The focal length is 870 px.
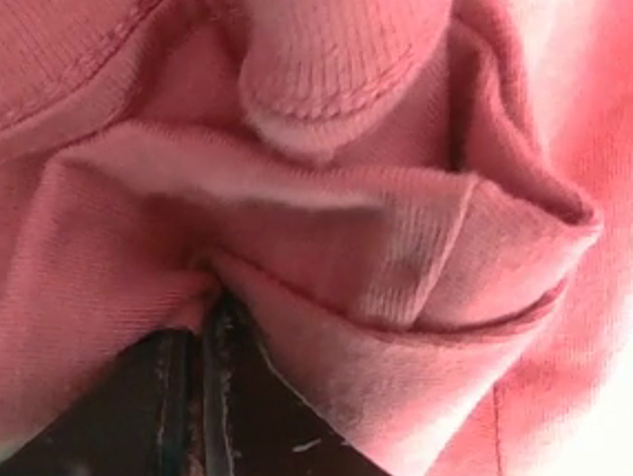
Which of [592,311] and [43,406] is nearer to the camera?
[43,406]

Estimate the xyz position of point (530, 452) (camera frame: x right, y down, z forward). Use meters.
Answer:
(0.040, 0.041, 0.176)

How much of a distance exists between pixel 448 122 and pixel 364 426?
0.155 ft

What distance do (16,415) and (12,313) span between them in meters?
0.01

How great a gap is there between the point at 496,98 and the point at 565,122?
35 millimetres

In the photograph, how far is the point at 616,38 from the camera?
16.1cm

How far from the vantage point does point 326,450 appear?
0.09m

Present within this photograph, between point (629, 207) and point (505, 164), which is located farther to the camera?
point (629, 207)

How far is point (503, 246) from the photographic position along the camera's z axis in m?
0.13

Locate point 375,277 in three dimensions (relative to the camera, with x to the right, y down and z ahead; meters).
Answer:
(0.008, 0.005, 0.124)

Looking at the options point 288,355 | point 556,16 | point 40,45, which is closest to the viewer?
point 40,45

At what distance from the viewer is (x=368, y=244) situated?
0.403ft

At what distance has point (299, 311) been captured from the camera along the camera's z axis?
0.406 feet

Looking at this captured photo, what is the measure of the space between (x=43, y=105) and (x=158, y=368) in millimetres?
36

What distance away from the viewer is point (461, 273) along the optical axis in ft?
0.41

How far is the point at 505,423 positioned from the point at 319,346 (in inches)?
2.49

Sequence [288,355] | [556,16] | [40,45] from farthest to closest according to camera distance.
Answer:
1. [556,16]
2. [288,355]
3. [40,45]

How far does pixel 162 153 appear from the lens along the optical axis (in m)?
0.11

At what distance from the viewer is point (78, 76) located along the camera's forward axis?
0.345ft

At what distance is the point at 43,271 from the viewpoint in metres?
0.11

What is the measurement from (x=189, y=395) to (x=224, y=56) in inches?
1.81

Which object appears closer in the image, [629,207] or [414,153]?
[414,153]

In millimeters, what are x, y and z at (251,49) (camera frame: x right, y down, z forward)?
(-9, -25, 113)
